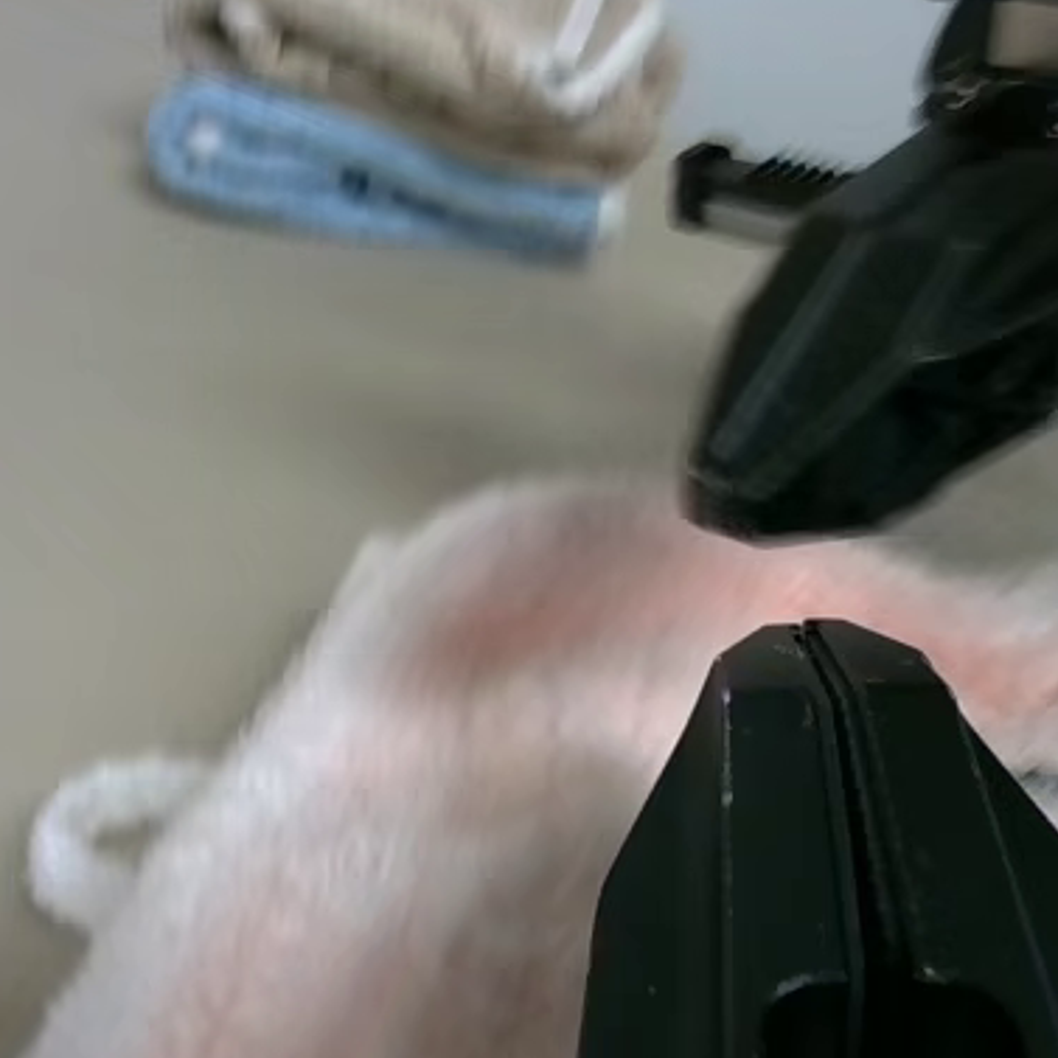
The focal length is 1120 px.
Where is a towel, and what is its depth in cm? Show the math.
Pixel: (242, 150)
Edge pixels: (151, 122), (590, 251)
Size in the image = √((590 − 151)² + (251 − 122)²) = 458 px
True size ≈ 14.0 cm
Distance from the camera = focal length × true size ÷ size in the image = 1120 × 14.0 ÷ 458 = 34.2 cm
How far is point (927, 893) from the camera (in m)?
0.062
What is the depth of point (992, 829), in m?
0.067
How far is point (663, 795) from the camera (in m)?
0.076
